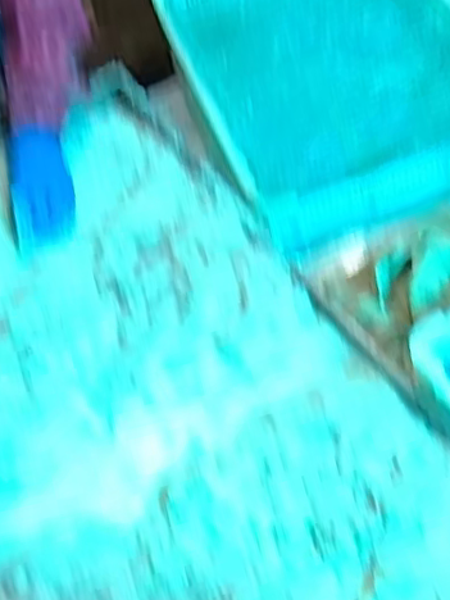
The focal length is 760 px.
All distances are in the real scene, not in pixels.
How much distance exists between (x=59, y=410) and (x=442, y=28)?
30.94 inches

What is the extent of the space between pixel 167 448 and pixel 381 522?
194 mm

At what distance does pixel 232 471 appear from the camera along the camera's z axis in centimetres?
61.3

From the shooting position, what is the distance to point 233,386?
2.208 feet

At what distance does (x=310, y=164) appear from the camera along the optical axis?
95.0 centimetres

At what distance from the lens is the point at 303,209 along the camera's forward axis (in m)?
0.909

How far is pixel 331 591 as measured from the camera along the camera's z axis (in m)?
0.549

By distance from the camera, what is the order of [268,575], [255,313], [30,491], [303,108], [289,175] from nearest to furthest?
[268,575] → [30,491] → [255,313] → [289,175] → [303,108]

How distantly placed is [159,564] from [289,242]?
44.1 cm

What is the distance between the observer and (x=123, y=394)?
67.4 cm

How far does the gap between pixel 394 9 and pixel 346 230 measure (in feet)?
1.462

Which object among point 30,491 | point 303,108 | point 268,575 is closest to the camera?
point 268,575

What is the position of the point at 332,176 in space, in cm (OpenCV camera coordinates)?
(13.1, -14.9, 92.7)

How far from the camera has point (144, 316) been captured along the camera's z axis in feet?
2.451

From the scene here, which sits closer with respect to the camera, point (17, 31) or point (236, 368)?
point (236, 368)

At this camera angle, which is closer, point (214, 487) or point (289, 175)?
point (214, 487)

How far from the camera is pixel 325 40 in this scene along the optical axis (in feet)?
3.723

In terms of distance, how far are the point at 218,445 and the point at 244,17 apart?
80.4cm

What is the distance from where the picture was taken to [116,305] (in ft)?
2.533

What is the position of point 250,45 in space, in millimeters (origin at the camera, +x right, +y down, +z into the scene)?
(39, -375, 1155)

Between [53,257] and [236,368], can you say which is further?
[53,257]

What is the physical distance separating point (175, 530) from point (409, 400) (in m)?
0.227

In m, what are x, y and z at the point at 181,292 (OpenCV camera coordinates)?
(-0.042, -0.006, 0.753)
